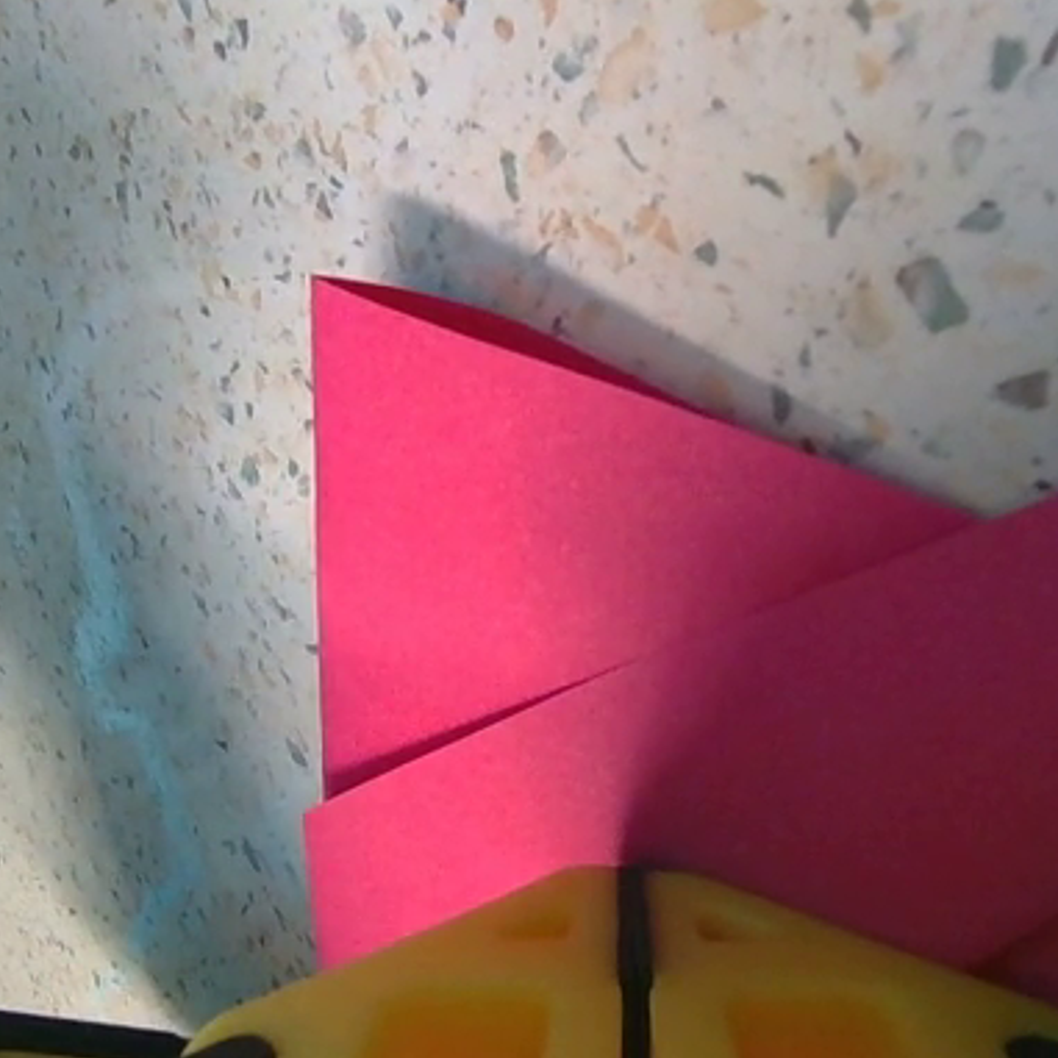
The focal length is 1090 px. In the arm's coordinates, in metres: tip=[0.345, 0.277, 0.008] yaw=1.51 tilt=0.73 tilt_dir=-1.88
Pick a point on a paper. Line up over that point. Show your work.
Paper: pixel (840, 676)
Where the gripper would land: (649, 913)
Gap right in the image ≈ 0.019 m
Gap up in the image ≈ 0.030 m
Image right, in the arm's axes = (cos(yaw), sin(yaw)) = (cos(1.51), sin(1.51)) = (0.061, 0.998)
Image up, in the arm's axes = (-sin(yaw), cos(yaw)) = (-0.998, 0.061)
Move = gap right × image right + gap up × image up = 0.019 × (0.061, 0.998) + 0.030 × (-0.998, 0.061) = (-0.029, 0.021) m
New position = tip + move = (0.345, 0.277) + (-0.029, 0.021) = (0.316, 0.298) m
Length of the move = √((-0.029)² + 0.021²) = 0.036 m
Already lined up (within 0.02 m)? 0.036 ≥ 0.02, so no
